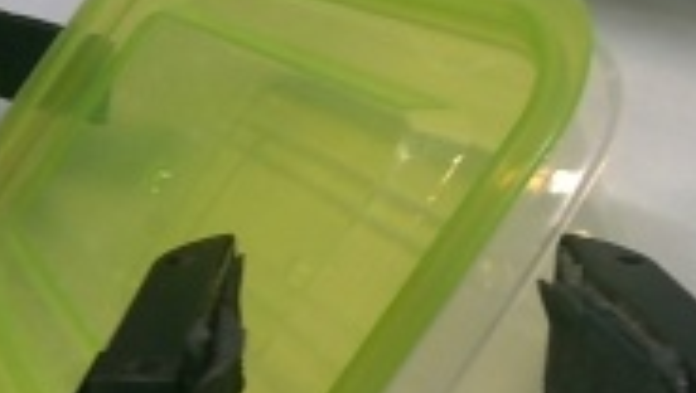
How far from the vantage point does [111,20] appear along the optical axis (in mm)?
205

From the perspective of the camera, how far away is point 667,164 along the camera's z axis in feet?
0.48

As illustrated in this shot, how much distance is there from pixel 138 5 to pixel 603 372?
159mm

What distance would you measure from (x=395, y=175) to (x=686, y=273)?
0.07 m

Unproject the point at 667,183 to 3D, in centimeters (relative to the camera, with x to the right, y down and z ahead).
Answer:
(5.6, -0.2, 14.5)

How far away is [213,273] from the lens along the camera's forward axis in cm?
9.2

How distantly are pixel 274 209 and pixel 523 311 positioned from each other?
0.235ft

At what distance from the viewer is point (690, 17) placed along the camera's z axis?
159mm

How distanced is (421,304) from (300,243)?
0.09 m

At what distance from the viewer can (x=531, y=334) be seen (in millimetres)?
145

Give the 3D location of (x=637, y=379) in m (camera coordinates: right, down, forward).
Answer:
(0.027, 0.017, 0.077)

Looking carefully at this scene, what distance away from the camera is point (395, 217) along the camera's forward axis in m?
0.17

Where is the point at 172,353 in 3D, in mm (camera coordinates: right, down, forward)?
(-16, 15, 75)

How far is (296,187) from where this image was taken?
19.5 cm

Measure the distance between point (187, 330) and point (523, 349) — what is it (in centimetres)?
8.2

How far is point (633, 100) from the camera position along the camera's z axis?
0.518 feet

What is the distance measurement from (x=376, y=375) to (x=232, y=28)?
12.9cm

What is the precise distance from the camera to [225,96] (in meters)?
0.21
